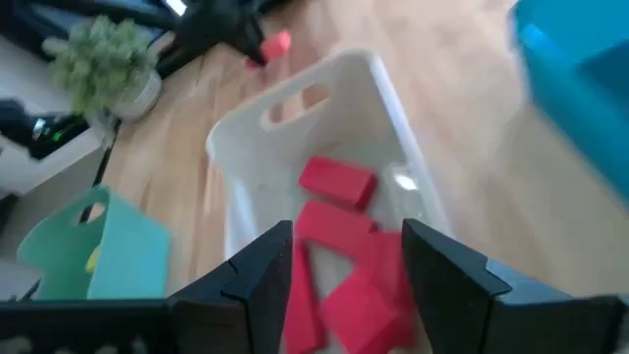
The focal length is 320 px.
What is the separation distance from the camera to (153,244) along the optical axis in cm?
30.7

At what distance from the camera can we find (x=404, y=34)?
12.46 inches

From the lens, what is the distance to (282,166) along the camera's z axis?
28.8 centimetres

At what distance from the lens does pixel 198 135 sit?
1.362ft

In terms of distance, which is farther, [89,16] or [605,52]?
[89,16]

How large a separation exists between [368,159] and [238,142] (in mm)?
106

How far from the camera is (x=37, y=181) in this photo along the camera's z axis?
284.8cm

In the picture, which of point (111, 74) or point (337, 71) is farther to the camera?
point (111, 74)

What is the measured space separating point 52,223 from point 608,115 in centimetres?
44.3

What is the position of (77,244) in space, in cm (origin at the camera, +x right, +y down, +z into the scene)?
(-25.8, 7.0, 33.6)

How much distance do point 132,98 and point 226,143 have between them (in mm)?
333

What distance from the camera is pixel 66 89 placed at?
0.46 meters

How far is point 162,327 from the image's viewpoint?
0.04 meters

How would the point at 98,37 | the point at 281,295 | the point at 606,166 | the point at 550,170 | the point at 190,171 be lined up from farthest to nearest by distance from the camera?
the point at 98,37, the point at 190,171, the point at 550,170, the point at 606,166, the point at 281,295

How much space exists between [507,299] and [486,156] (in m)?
0.18

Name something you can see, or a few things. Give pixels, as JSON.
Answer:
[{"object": "clear bin", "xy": [394, 108]}]

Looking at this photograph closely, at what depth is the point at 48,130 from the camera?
654 mm

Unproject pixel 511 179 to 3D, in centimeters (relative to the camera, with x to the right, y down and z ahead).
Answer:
(12.3, 0.1, 20.3)
